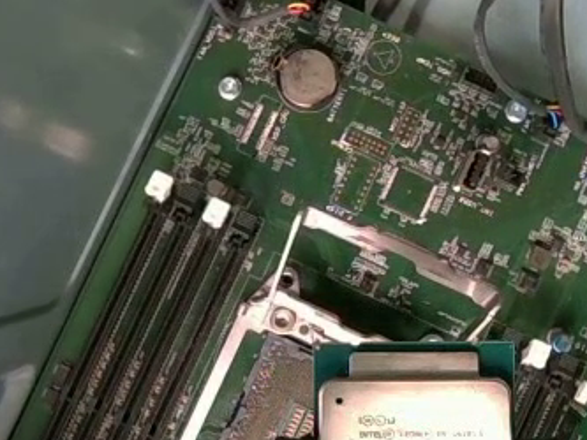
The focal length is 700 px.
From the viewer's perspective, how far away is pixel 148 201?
23.9 centimetres

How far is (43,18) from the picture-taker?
0.153m

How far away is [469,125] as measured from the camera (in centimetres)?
24.1

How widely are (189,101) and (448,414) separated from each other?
0.488 feet

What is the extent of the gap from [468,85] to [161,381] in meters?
0.149

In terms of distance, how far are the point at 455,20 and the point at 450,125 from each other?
45 millimetres

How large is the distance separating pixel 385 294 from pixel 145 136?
0.325 feet

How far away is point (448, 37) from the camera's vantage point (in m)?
0.255

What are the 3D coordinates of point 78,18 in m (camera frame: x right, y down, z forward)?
(-0.050, -0.047, 0.167)

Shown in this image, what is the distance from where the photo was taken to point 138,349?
0.250 m

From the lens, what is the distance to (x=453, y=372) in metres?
0.153

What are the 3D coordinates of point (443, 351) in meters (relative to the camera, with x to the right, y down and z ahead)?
(0.034, 0.030, 0.157)

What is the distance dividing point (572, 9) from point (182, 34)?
0.143 metres

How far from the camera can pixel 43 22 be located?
6.05 inches

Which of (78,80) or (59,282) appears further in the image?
(59,282)

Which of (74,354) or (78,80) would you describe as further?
(74,354)

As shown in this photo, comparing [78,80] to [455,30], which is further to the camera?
[455,30]

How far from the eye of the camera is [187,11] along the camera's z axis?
0.232 metres

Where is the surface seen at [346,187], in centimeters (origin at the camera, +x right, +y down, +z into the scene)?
(1.9, -1.2, 24.5)

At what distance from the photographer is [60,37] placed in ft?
0.538
